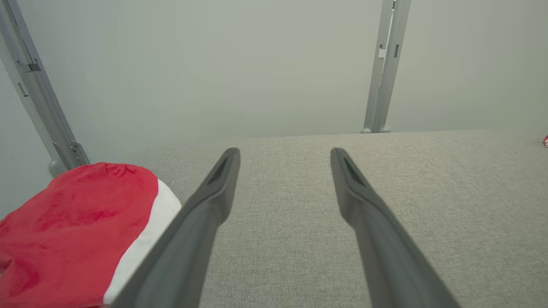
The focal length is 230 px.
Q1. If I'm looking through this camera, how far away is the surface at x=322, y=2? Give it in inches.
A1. Looks like 22.1 inches.

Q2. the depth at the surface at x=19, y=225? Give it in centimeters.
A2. About 22.4 centimeters.

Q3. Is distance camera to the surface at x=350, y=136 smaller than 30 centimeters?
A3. No

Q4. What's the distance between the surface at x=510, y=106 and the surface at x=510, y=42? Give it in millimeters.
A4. Around 220 millimeters, point to point.

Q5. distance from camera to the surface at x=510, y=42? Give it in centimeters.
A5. I'd estimate 62.0 centimeters.

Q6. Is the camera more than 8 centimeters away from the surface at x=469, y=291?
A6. Yes

